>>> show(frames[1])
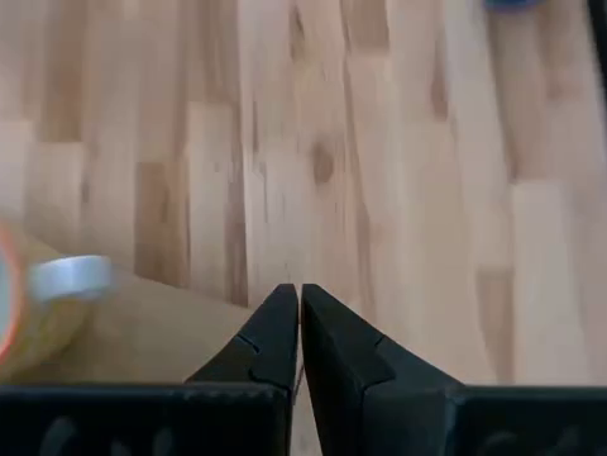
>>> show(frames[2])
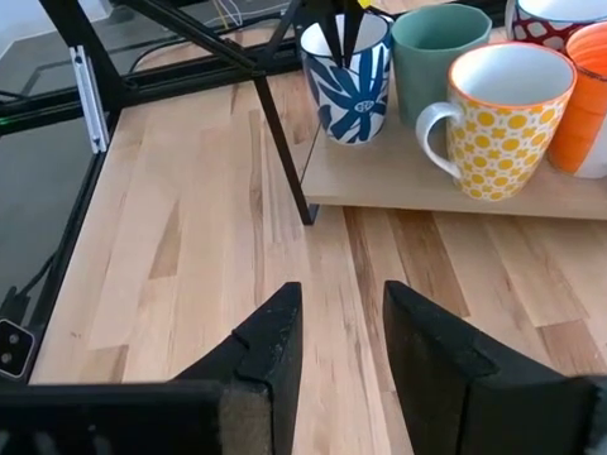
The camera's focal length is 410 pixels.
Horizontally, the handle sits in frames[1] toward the left.
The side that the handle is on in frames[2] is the right.
